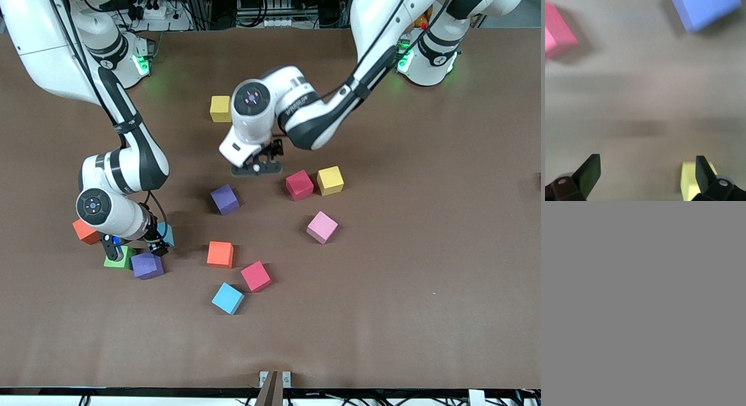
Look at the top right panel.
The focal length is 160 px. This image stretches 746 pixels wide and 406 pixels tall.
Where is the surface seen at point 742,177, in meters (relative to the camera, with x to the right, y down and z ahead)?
(0.207, 0.164, 0.325)

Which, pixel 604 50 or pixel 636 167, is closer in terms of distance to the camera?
pixel 604 50

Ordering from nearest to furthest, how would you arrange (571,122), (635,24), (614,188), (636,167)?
1. (635,24)
2. (571,122)
3. (636,167)
4. (614,188)

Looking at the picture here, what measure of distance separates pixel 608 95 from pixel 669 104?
10.8 cm

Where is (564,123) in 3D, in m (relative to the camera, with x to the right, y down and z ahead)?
(-0.150, 0.042, 0.311)

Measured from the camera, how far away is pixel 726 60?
25.4cm

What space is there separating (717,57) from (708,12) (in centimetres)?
9.2

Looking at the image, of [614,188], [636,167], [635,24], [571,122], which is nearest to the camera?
[635,24]

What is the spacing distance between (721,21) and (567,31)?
0.230 metres

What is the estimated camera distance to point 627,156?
1.069ft

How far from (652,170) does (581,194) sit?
0.267 meters

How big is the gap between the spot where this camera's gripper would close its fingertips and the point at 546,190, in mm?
87

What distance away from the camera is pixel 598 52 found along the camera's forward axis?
26.5 centimetres

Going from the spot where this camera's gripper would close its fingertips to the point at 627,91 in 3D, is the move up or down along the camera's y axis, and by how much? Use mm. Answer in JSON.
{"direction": "up", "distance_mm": 79}

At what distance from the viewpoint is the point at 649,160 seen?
0.325 m

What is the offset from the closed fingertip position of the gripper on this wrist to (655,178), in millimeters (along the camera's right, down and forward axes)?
(19, 101, 175)

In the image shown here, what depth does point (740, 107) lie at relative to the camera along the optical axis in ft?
0.908

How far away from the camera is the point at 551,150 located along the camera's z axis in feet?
1.091

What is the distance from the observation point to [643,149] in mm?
318

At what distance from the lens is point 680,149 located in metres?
0.312

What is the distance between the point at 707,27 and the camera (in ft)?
0.791

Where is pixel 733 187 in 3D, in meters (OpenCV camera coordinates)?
(0.056, 0.055, 0.097)

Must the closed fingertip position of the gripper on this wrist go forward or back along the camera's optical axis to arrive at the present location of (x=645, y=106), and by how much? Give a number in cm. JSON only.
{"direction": "forward", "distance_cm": 12.5}

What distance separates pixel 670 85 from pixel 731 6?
138 mm

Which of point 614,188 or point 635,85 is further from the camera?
point 614,188

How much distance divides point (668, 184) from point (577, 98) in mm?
255

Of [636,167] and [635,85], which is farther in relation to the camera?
[636,167]
